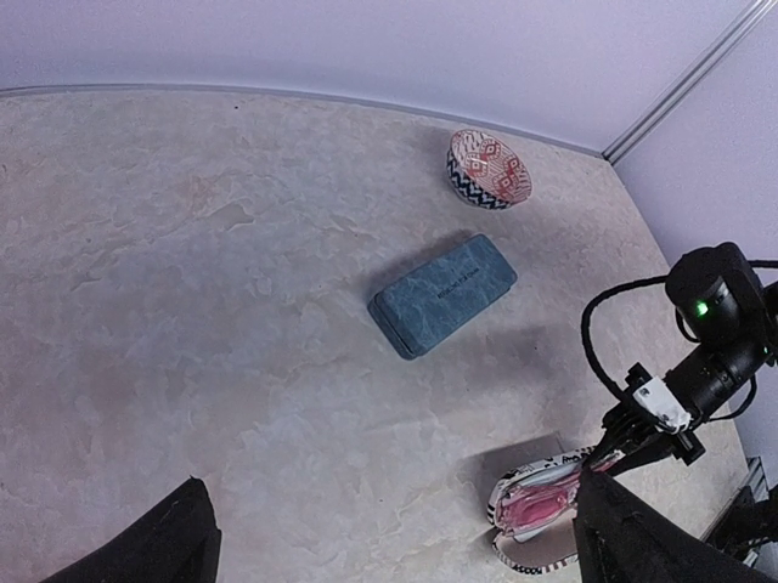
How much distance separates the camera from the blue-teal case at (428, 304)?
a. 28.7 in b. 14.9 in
b. 14.9 in
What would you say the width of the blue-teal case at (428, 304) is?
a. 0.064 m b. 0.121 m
a. 0.064 m
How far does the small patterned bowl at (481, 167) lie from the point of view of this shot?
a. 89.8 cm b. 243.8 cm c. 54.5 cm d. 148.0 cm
c. 54.5 cm
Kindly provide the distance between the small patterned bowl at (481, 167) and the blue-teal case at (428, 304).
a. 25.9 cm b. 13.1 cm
a. 25.9 cm
